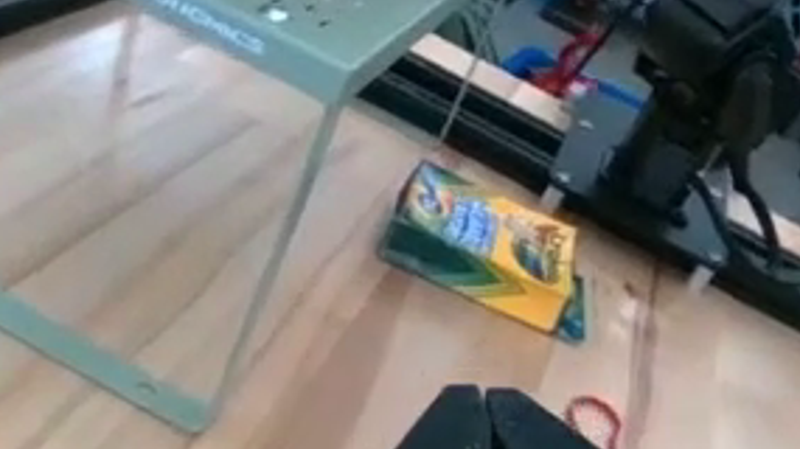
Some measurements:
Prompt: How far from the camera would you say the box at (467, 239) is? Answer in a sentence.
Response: In camera coordinates, the box at (467, 239) has a depth of 46.7cm.

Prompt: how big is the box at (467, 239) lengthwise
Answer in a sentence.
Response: Taking its longest dimension, the box at (467, 239) measures about 10.3cm.

